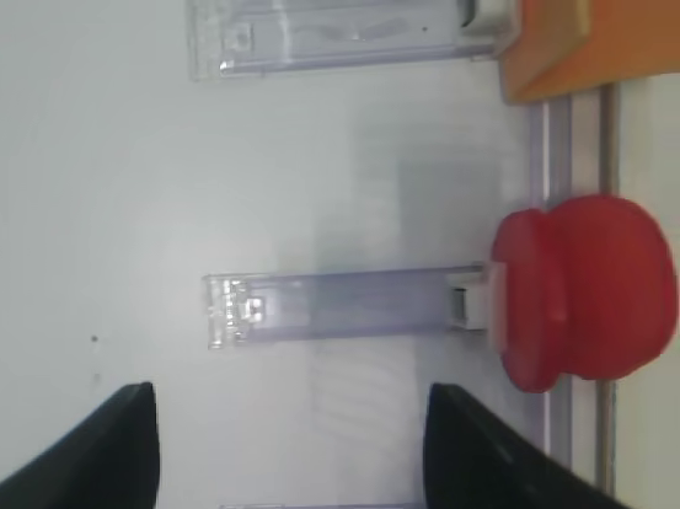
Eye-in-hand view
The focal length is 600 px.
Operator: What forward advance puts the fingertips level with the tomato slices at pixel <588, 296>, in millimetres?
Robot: 119 mm
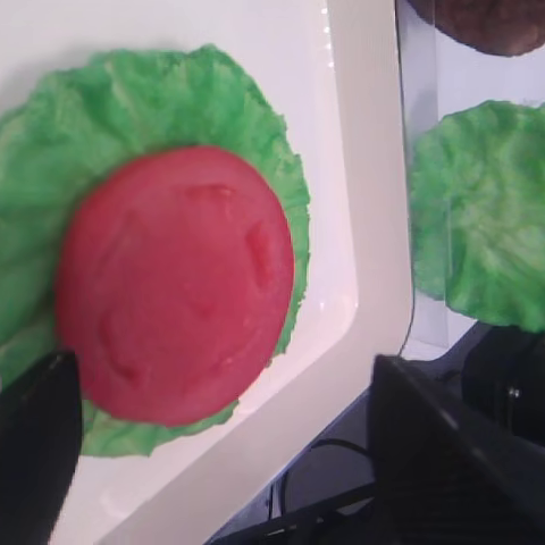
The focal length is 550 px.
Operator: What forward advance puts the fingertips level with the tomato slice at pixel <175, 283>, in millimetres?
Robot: 27 mm
